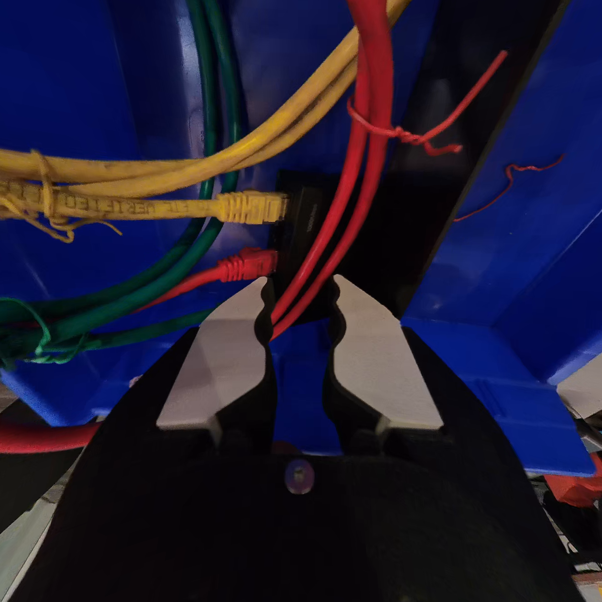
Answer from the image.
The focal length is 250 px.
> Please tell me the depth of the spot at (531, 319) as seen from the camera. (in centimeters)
18.2
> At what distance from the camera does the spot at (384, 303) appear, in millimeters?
116
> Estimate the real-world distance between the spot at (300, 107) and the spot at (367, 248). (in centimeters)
7.9
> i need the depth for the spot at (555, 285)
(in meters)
0.169
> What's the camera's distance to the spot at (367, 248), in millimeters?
142
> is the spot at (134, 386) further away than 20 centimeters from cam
no
